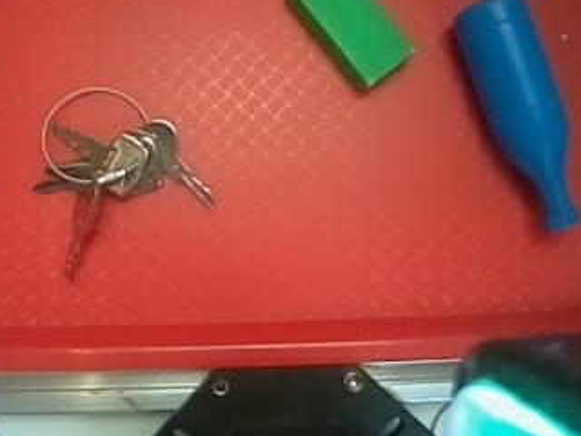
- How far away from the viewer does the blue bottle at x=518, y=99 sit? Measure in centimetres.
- ~29.5 centimetres
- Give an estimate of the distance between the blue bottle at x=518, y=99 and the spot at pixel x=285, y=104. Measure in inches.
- ~4.5 inches
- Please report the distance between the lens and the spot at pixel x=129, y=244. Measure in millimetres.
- ~298 millimetres
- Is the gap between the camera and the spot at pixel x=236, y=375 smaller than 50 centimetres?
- yes
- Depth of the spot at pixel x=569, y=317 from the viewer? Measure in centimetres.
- ~31.1 centimetres
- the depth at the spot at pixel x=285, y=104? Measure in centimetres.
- ~31.0 centimetres
